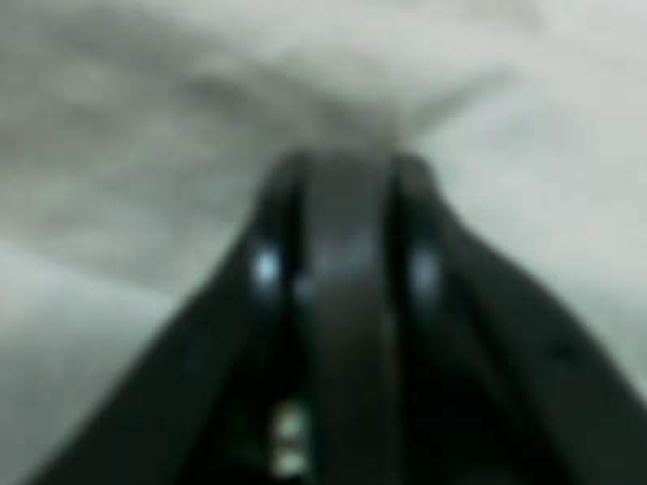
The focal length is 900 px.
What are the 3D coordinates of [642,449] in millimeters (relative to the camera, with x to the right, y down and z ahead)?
(26, 17, 70)

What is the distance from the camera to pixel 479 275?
0.094 meters

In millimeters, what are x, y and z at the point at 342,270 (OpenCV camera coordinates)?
(2, 3, 94)

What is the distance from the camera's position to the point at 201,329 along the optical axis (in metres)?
0.090

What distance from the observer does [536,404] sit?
2.97 inches

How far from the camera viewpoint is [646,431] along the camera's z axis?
0.236 feet

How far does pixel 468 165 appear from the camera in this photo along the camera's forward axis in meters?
0.117

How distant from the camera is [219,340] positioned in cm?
8.8

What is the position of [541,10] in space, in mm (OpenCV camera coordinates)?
(30, -32, 123)

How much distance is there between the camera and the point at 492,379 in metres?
0.083

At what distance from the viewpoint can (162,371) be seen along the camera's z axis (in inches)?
3.32

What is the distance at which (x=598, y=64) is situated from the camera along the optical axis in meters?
0.123
